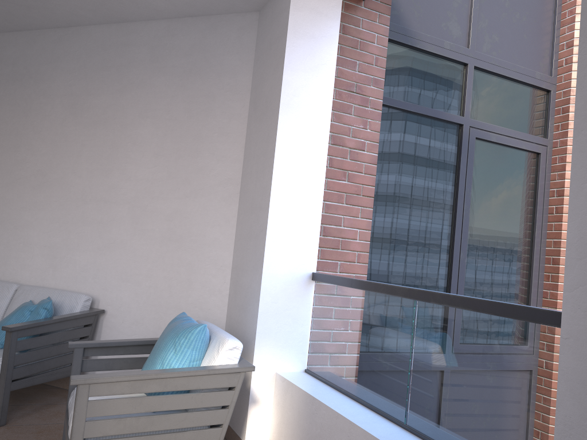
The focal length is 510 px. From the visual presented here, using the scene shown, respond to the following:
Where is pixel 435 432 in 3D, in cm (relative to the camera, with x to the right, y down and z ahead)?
(56, 85, 202)

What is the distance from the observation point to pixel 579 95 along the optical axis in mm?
1228

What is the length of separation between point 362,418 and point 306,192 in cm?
136

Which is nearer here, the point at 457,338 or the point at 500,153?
the point at 457,338

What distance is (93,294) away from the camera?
3.89 metres

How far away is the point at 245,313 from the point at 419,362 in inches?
50.9

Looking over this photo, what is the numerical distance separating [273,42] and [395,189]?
4.47 ft

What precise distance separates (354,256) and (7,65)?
3525 mm

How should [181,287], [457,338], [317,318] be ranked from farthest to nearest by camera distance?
1. [181,287]
2. [317,318]
3. [457,338]

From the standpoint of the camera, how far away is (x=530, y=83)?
4323mm

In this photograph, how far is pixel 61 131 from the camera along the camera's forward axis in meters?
4.16

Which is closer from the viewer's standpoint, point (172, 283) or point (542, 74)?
point (172, 283)

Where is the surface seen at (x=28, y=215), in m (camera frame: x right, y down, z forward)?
(-2.18, -0.04, 4.20)

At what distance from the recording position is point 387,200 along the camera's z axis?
3.72 meters

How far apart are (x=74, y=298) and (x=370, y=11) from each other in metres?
2.88

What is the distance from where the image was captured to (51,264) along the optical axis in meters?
4.06

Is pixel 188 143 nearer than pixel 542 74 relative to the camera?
Yes

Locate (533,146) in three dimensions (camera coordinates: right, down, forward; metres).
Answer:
(2.04, -0.62, 4.32)

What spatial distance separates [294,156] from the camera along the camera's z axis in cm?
308

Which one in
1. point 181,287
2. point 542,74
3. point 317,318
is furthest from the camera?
point 542,74

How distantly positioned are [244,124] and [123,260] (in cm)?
137

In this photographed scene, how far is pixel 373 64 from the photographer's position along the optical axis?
3.33 metres

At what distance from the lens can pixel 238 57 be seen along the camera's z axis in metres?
3.65
